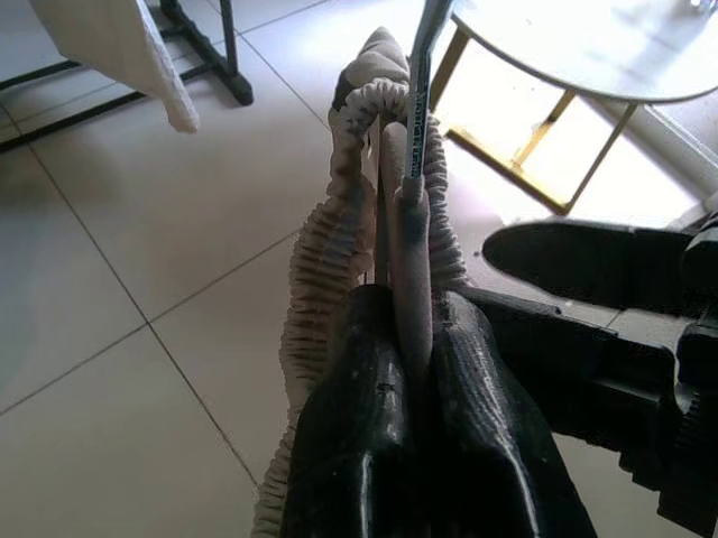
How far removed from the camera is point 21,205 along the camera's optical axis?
0.929 meters

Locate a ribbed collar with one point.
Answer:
[337,248]

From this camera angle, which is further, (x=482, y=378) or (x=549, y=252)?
(x=549, y=252)

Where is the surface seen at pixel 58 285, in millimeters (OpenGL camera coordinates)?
(-591, -33, -880)

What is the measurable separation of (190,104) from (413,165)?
84.5 centimetres

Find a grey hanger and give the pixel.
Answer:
(408, 257)

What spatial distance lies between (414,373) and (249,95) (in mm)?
1172

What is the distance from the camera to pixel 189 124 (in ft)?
2.699

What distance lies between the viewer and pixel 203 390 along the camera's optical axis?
83.9 centimetres

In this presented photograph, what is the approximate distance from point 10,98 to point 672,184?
1641 millimetres

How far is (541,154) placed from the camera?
1222 millimetres

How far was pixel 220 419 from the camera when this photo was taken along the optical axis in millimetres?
823

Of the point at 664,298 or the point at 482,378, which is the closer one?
the point at 482,378

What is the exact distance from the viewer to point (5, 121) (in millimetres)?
1001

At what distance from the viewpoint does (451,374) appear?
0.065 metres

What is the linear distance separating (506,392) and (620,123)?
96.8 centimetres

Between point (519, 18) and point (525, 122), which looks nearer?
point (519, 18)

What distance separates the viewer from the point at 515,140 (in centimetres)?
123.2

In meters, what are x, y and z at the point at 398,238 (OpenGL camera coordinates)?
(0.006, 0.005, -0.075)
